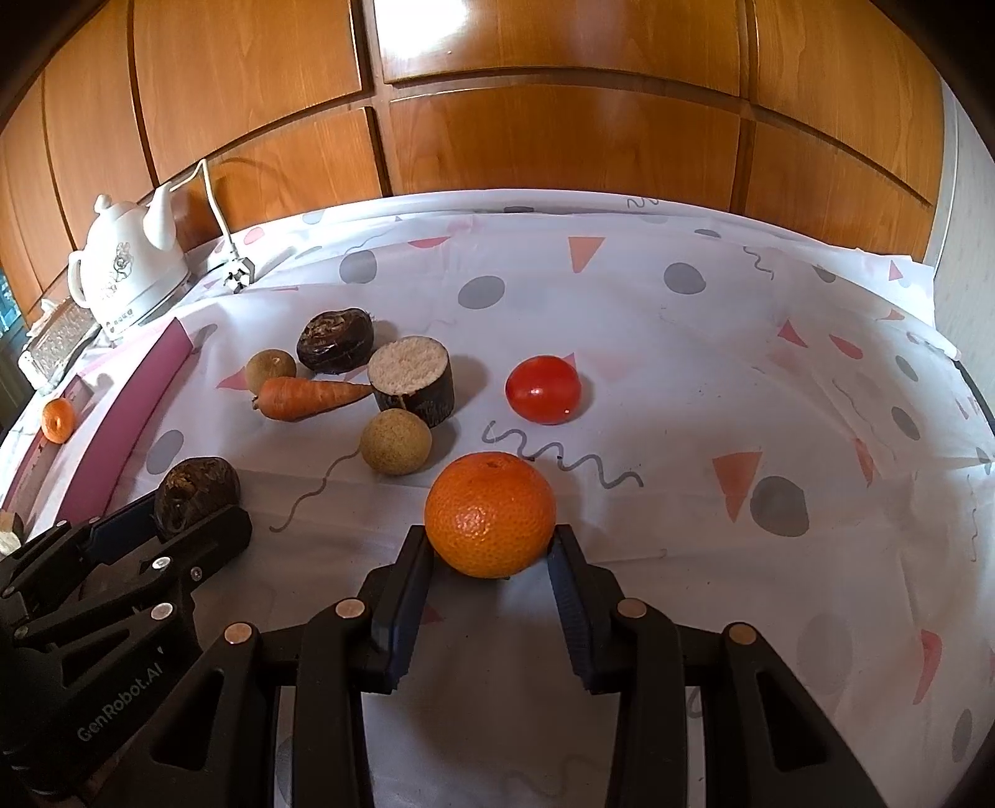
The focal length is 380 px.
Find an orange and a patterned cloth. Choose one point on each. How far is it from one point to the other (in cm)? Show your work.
Orange: pixel (490, 514), depth ~ 9.9 cm
Patterned cloth: pixel (714, 372), depth ~ 17.1 cm
Difference across the image ~ 12.7 cm
Depth difference = 17.1 - 9.9 = 7.2 cm
Distance = sqrt(difference across the image**2 + depth difference**2) = sqrt(12.7**2 + 7.2**2) = 14.6 cm
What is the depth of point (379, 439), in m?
0.14
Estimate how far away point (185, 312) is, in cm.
25.4
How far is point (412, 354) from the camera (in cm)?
15.6
